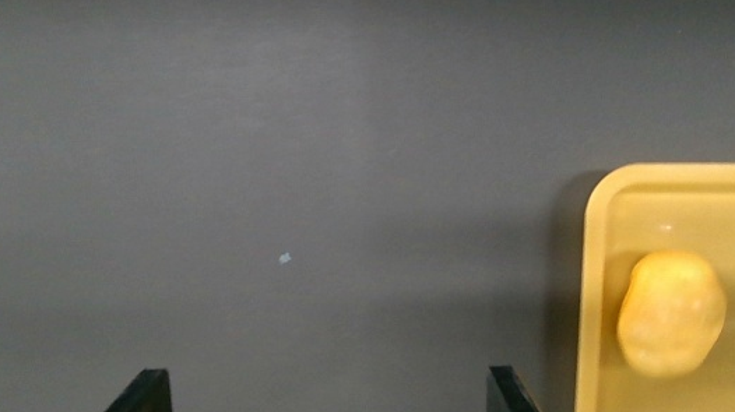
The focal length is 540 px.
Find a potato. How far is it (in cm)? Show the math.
Location: (670, 313)
Opposite edges: (652, 378), (692, 253)
Apparent size = √((692 − 652)² + (378 − 253)²) = 131 px
Actual size ≈ 9.4 cm
Distance = focal length × actual size / apparent size = 540 × 9.4 / 131 = 38.7 cm
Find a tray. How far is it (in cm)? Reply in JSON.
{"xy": [598, 319], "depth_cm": 39.5}
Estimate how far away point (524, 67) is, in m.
0.40
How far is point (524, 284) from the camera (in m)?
0.42
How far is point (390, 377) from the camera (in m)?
0.44
